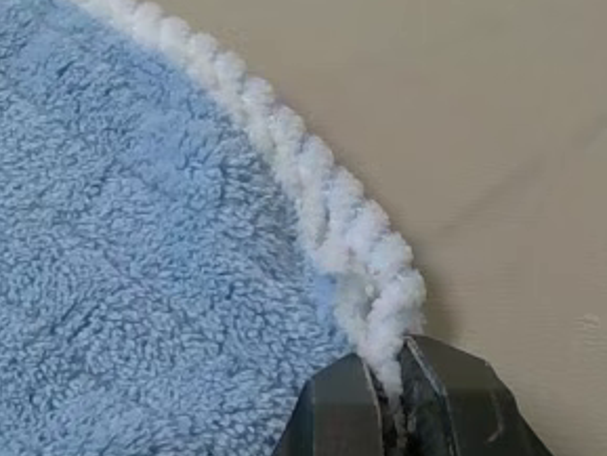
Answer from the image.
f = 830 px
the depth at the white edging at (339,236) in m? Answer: 0.105
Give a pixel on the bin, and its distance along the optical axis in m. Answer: no bin in view
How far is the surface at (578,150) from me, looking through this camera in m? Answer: 0.122
